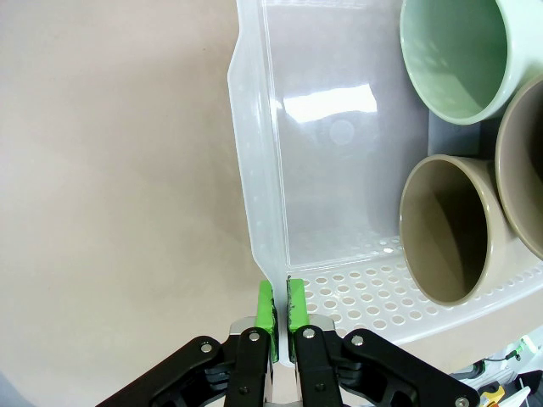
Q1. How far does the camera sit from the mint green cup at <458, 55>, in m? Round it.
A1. 0.14 metres

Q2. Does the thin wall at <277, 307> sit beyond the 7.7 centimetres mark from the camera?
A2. yes

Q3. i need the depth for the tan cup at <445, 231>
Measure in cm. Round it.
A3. 17 centimetres

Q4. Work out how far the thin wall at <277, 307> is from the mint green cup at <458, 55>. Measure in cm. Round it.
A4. 17 centimetres

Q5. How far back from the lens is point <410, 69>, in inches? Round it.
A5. 6 inches

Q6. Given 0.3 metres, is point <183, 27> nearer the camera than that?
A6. yes

